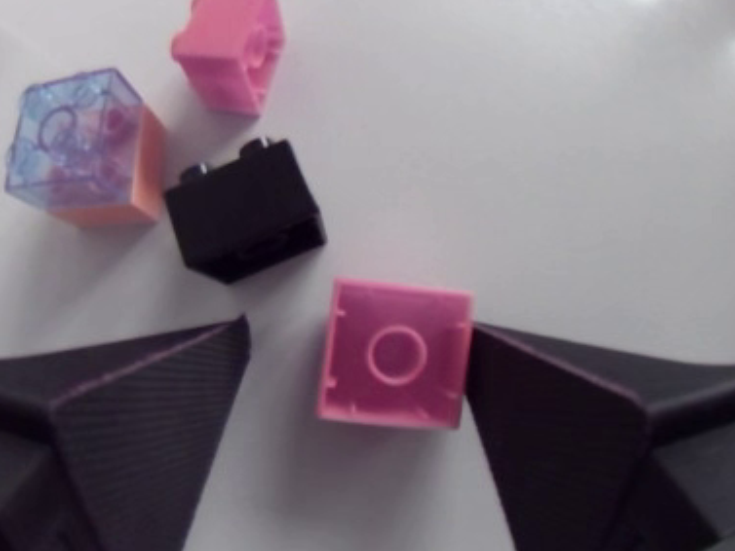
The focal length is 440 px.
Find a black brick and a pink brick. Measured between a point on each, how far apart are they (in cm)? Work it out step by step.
Black brick: at (248, 207), depth ≈ 9.3 cm
Pink brick: at (398, 349), depth ≈ 9.4 cm
Difference in the image plane ≈ 4.5 cm
Depth difference = 9.4 − 9.3 = 0.1 cm
Straight-line distance = √(difference in the image plane² + depth difference²) = √(4.5² + 0.1²) = 4.5 cm
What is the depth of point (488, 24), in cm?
14.3
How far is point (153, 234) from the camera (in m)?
0.12
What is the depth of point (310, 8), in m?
0.14
